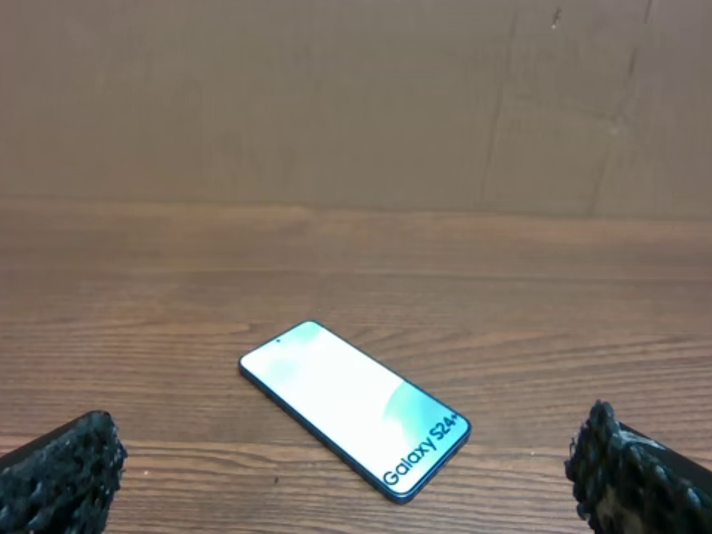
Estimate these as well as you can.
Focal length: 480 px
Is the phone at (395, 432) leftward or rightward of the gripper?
Right
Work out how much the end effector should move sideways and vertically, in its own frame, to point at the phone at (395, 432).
Right: 25 millimeters and down: 150 millimeters
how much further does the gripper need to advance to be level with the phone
151 millimeters
